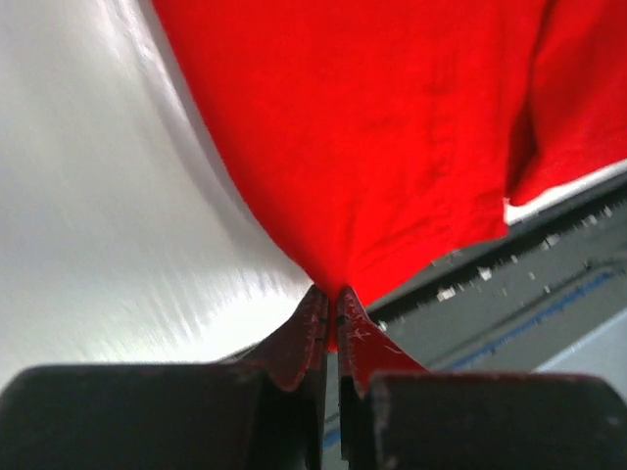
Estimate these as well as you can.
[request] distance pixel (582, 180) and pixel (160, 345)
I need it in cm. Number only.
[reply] 22.4
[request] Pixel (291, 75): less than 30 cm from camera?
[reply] Yes
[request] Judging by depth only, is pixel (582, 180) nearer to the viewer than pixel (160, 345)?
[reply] No
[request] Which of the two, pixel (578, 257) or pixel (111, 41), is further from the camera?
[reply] pixel (578, 257)
